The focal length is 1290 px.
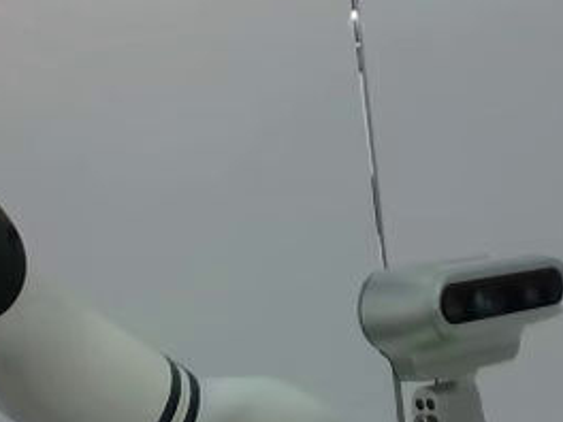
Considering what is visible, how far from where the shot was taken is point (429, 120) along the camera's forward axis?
0.892 metres

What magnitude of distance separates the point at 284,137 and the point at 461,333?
36.2cm

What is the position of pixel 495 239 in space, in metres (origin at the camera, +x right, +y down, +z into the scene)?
(0.149, 0.019, 0.893)

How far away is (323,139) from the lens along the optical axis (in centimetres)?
88.8

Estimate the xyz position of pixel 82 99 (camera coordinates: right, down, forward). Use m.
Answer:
(-0.131, -0.073, 0.882)

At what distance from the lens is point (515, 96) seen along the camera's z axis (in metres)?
0.895

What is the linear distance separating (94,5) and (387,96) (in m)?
0.202

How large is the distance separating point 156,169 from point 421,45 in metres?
0.199

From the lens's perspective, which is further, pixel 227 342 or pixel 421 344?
pixel 227 342

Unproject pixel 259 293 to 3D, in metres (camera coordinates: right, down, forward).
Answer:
(-0.016, 0.056, 0.884)

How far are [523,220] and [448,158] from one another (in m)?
0.068

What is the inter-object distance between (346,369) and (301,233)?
3.90 inches

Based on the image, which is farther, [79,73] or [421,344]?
[79,73]

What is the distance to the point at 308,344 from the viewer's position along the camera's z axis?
0.884 m

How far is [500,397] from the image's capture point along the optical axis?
891 millimetres

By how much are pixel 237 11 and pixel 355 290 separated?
8.01 inches

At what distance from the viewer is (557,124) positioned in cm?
89.7

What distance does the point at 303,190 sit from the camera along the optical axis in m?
0.887

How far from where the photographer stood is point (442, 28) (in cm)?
89.3

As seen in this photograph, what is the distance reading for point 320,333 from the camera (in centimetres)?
88.5

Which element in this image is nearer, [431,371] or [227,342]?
[431,371]
